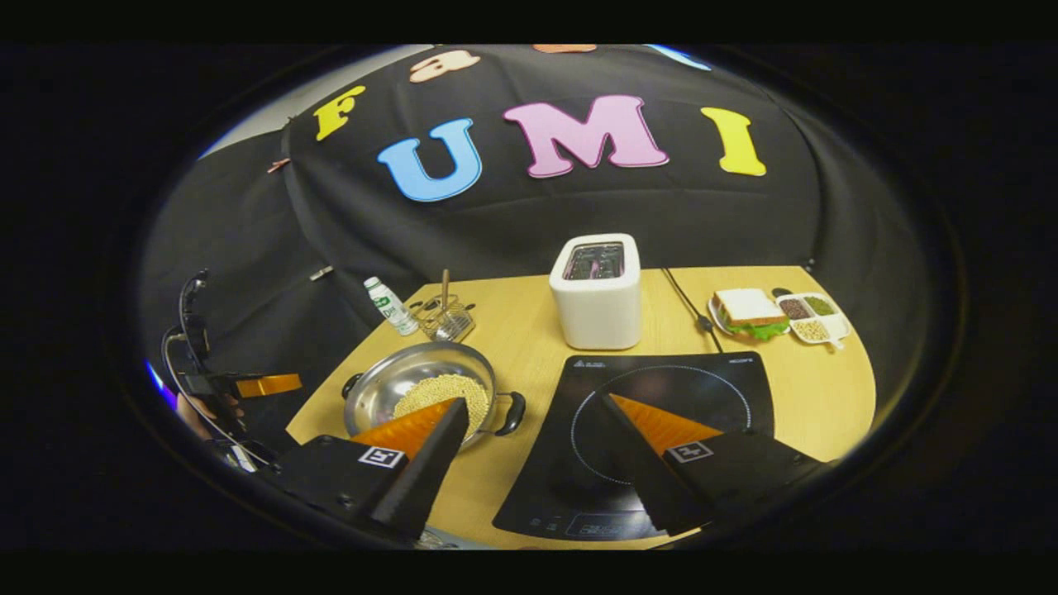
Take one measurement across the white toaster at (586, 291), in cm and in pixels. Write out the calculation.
True span ~ 12.2 cm
Opposite edges: (552, 292), (641, 291)
Span in pixels = sqrt((641 - 552)**2 + (292 - 291)**2) = 89 px
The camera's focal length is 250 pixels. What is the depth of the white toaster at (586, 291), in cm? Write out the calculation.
Depth = focal length * true span / span in pixels = 250 * 12.2 / 89 = 34.3 cm
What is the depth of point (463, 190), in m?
0.638
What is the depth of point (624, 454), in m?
0.096
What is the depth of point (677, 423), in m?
0.095
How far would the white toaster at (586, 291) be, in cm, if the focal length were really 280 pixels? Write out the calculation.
Depth = focal length * true span / span in pixels = 280 * 12.2 / 89 = 38.4 cm
